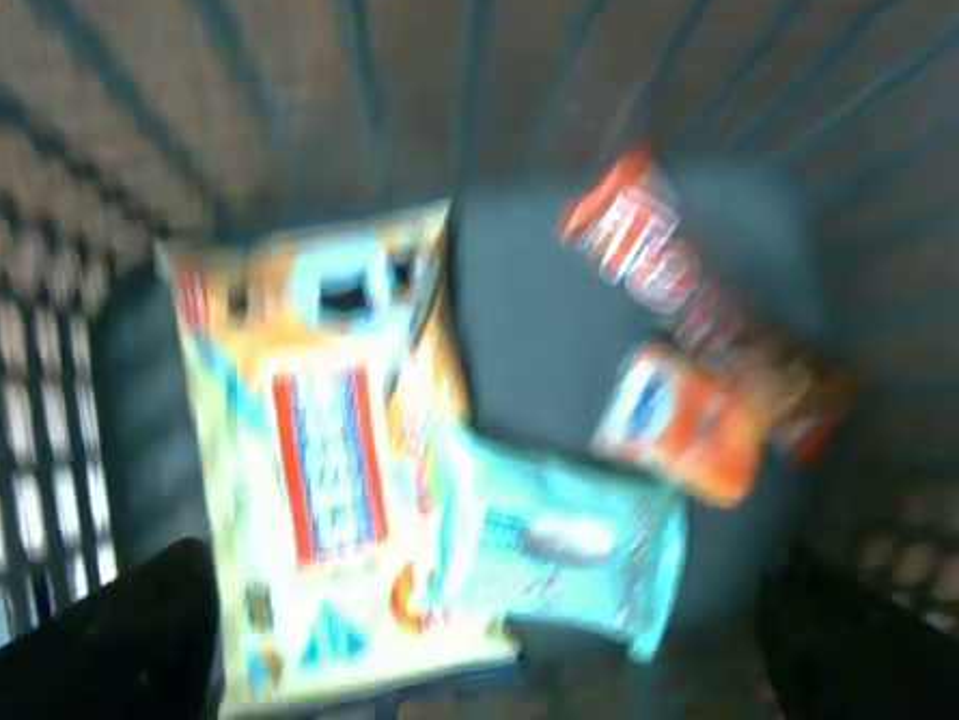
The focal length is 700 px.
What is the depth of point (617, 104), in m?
0.28
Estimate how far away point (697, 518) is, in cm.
34.7
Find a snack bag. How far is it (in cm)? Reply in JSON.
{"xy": [567, 535], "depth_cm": 32.0}
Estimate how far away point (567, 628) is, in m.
0.33
